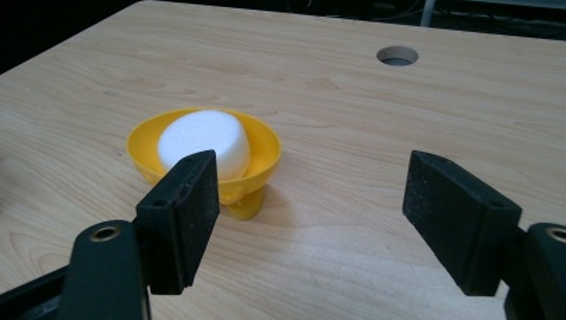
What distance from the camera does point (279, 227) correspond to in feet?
0.763

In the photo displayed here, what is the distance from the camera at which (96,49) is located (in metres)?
0.493

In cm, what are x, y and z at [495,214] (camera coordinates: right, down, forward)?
(4.8, 1.2, 6.7)

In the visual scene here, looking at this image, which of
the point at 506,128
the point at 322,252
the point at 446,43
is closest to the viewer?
the point at 322,252

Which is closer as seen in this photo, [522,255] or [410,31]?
[522,255]

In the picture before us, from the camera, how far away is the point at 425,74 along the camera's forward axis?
0.343 meters

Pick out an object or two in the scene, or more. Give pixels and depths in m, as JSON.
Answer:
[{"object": "puck", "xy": [201, 135], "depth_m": 0.219}, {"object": "bowl", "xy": [266, 146], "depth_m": 0.230}]

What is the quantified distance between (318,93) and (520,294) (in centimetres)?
29.7

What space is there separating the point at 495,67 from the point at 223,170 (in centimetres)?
32.9

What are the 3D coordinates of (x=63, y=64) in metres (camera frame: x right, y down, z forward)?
(-0.340, -0.148, 0.469)

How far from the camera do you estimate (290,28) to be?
0.461 meters

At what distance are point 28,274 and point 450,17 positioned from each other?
2143mm

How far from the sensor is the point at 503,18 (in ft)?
5.512

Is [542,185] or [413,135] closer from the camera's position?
[542,185]

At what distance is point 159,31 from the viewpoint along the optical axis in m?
0.511

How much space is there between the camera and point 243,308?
0.644 feet

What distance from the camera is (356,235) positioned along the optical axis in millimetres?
220

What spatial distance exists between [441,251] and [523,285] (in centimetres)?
2.1
